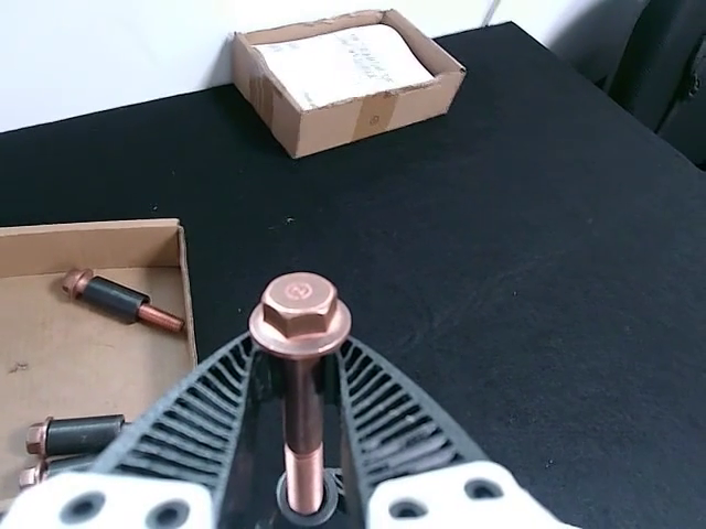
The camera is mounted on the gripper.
How far away from the viewer does the spot at (3, 471) sit? Answer in a sentence.

The z-distance from the camera to the spot at (3, 471) is 27.4 cm.

depth from camera for the copper bolt @ (299, 320)
Answer in a sentence.

The z-distance from the camera to the copper bolt @ (299, 320) is 11.2 cm.

depth from camera for the black table @ (496, 277)
Answer in a sentence.

Seen from the camera, the black table @ (496, 277) lies at a depth of 42.5 cm.

What's the distance from my viewpoint to the spot at (526, 338)? Answer in a sentence.

The range from the camera to the spot at (526, 338) is 39.2 cm.

How far away from the viewer does the spot at (585, 50) sit? Answer in a sentence.

From the lens, the spot at (585, 50) is about 88.7 cm away.

I need to know: is the spot at (662, 436) over 90 cm from the camera? Return a boolean.

false

For the spot at (318, 75) and the spot at (0, 185), which is farther from the camera? Answer in a sentence.

Depth comparison of the spot at (318, 75) and the spot at (0, 185): the farther is the spot at (318, 75).

